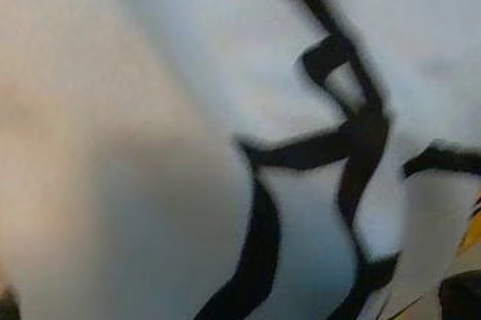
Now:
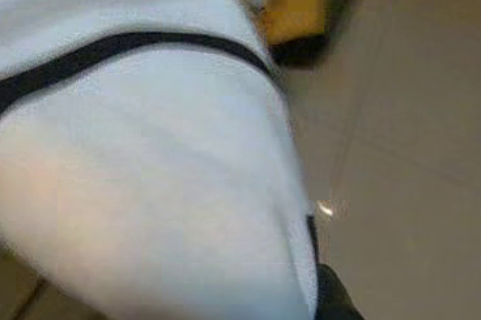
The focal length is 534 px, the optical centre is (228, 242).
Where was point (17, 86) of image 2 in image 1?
moved
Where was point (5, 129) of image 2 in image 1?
moved
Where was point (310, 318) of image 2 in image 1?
on the gripper
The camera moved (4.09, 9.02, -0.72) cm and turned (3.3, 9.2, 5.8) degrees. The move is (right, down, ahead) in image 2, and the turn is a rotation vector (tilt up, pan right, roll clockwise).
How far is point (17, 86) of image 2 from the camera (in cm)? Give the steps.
Match in image 1: it moved, so can't triangulate
Estimated depth ≈ 8.3 cm
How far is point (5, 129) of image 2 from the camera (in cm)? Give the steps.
Match in image 1: it moved, so can't triangulate
Estimated depth ≈ 7.6 cm
